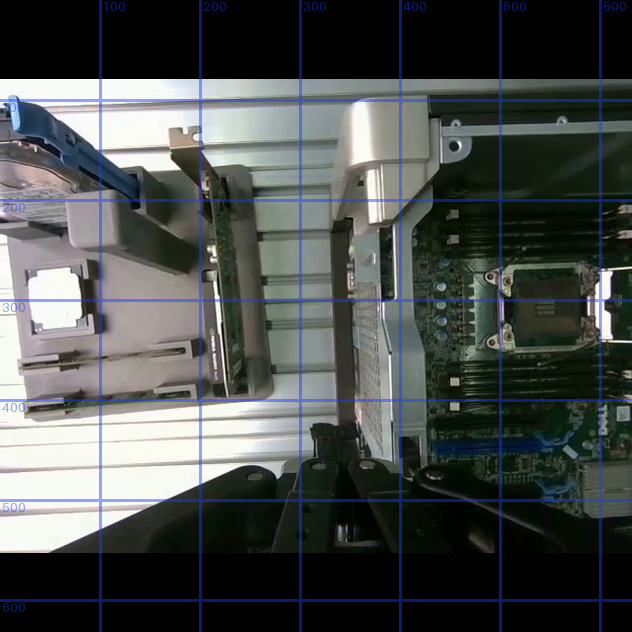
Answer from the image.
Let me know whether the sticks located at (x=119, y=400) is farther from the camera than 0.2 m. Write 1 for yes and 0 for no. 1
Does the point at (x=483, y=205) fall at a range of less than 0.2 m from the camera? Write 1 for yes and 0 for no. 0
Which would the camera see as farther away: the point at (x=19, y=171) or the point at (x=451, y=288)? the point at (x=451, y=288)
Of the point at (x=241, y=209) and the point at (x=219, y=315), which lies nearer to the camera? the point at (x=219, y=315)
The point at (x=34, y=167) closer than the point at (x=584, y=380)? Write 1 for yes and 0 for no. 1
